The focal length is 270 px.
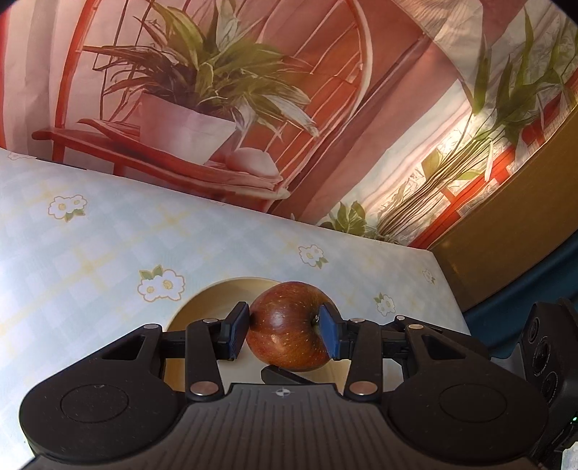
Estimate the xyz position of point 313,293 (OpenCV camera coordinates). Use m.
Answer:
(0.018, 0.029, 0.165)

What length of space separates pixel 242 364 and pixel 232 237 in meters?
0.15

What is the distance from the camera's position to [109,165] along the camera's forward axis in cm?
34.9

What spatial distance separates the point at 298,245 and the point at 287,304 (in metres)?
0.21

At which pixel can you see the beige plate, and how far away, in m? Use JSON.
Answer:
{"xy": [202, 303], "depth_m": 0.219}

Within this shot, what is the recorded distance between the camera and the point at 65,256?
190 millimetres

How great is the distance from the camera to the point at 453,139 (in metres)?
0.42

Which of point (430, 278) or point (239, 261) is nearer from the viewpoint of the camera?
point (239, 261)

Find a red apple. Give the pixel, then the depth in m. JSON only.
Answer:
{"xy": [287, 327], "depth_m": 0.145}

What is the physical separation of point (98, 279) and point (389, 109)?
1.440 feet

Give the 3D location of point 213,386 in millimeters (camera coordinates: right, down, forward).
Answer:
(-18, 37, 63)

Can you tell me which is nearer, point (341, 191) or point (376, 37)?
point (376, 37)

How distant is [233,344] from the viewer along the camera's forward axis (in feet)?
0.35

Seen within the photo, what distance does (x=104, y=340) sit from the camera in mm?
175

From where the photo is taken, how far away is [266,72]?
0.940 feet

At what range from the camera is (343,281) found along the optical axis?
36.5 cm

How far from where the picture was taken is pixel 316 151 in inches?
16.20

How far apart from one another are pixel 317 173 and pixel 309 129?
0.321 feet

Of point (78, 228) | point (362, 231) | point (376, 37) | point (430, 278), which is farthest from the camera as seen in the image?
point (362, 231)
